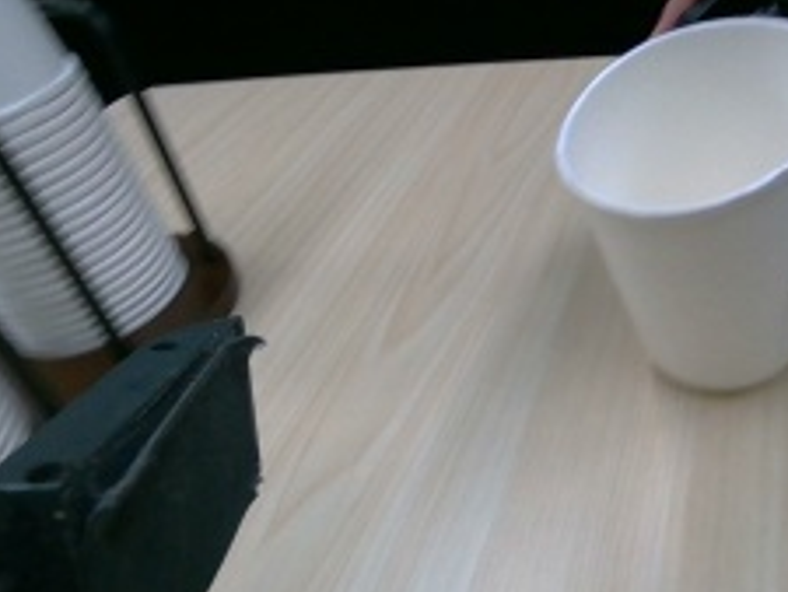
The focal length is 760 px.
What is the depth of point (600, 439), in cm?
24.7
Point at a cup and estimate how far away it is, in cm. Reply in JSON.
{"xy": [702, 131], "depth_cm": 25.4}
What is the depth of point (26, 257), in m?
0.277
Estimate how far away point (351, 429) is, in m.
0.268
